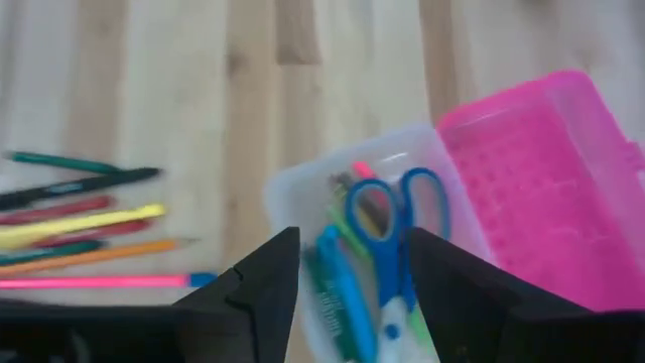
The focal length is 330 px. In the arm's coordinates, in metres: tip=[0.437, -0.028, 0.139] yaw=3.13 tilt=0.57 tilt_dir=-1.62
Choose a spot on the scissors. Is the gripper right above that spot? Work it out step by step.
Scissors: pixel (388, 246)
Going straight down, the gripper lands at: (333, 248)
Offset right in the image ≈ 0.039 m
Offset up in the image ≈ 0.001 m
Image right, in the arm's axes = (cos(yaw), sin(yaw)) = (cos(3.13), sin(3.13)) = (-1.000, 0.012)
Image up, in the arm's axes = (-sin(yaw), cos(yaw)) = (-0.012, -1.000)
Move = offset right × image right + offset up × image up = 0.039 × (-1.000, 0.012) + 0.001 × (-0.012, -1.000) = (-0.039, -0.001) m
New position = tip + move = (0.437, -0.028) + (-0.039, -0.001) = (0.398, -0.029) m
Distance to move = √((-0.039)² + (-0.001)²) = 0.039 m
Lined up (within 0.02 m)? 0.039 ≥ 0.02, so no
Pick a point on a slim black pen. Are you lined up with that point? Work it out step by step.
Slim black pen: pixel (16, 200)
Going straight down, the gripper lands at: (333, 248)
Offset right in the image ≈ -0.241 m
Offset up in the image ≈ 0.035 m
Image right, in the arm's axes = (cos(yaw), sin(yaw)) = (cos(3.13), sin(3.13)) = (-1.000, 0.012)
Image up, in the arm's axes = (-sin(yaw), cos(yaw)) = (-0.012, -1.000)
Move = offset right × image right + offset up × image up = -0.241 × (-1.000, 0.012) + 0.035 × (-0.012, -1.000) = (0.241, -0.038) m
New position = tip + move = (0.437, -0.028) + (0.241, -0.038) = (0.678, -0.066) m
Distance to move = √(0.241² + (-0.038)²) = 0.244 m
Lined up (within 0.02 m)? 0.244 ≥ 0.02, so no
